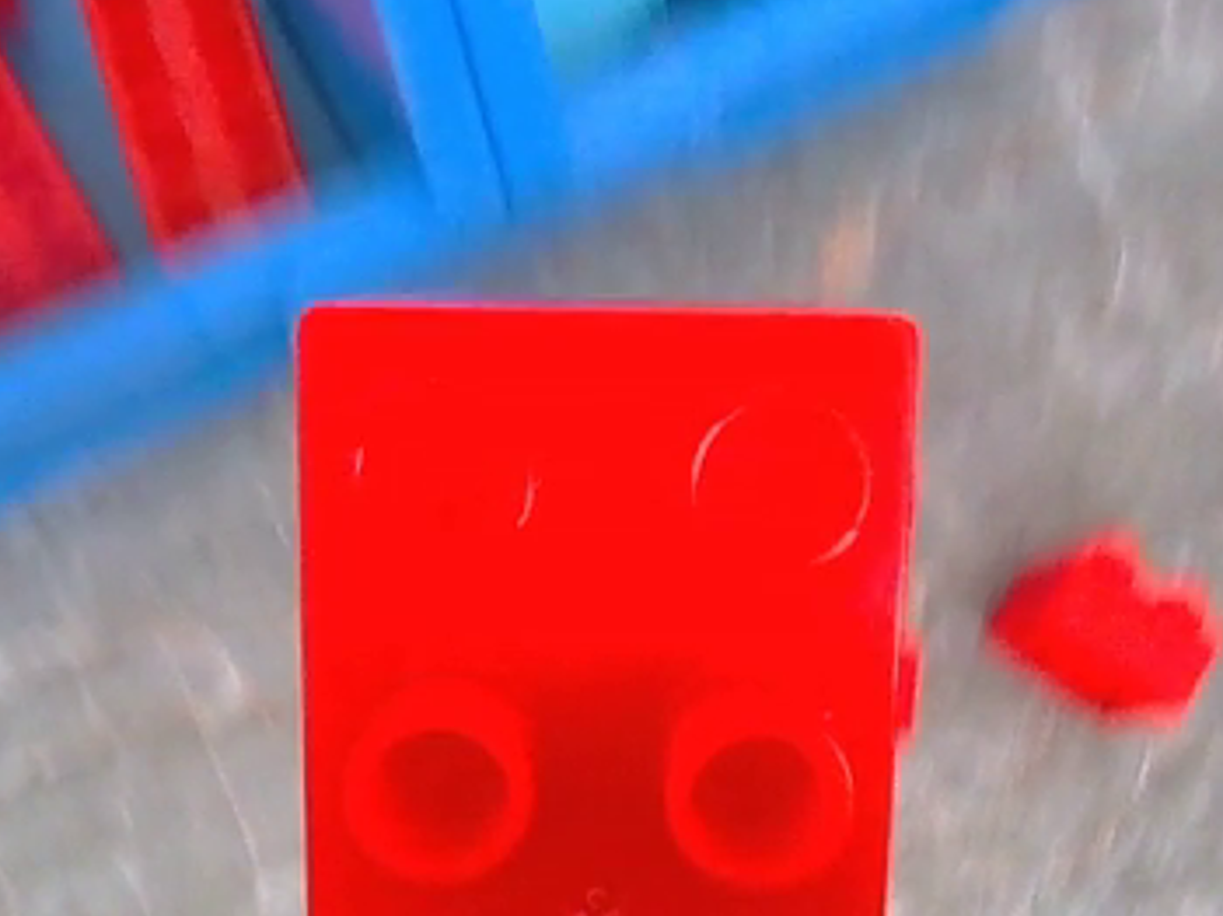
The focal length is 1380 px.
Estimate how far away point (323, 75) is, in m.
0.274
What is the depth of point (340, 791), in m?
0.072
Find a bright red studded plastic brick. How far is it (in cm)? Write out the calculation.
Location: (606, 536)
Edge pixels: (309, 825), (885, 825)
Apparent size = 885 - 309 = 576 px
True size ~ 3.1 cm
Distance from the camera = focal length * true size / apparent size = 1380 * 3.1 / 576 = 7.4 cm
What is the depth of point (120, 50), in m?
0.266
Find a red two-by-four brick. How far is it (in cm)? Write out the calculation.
Location: (200, 120)
Edge pixels: (117, 111), (267, 66)
Apparent size = sqrt((267 - 117)**2 + (111 - 66)**2) = 157 px
True size ~ 3.0 cm
Distance from the camera = focal length * true size / apparent size = 1380 * 3.0 / 157 = 26.4 cm
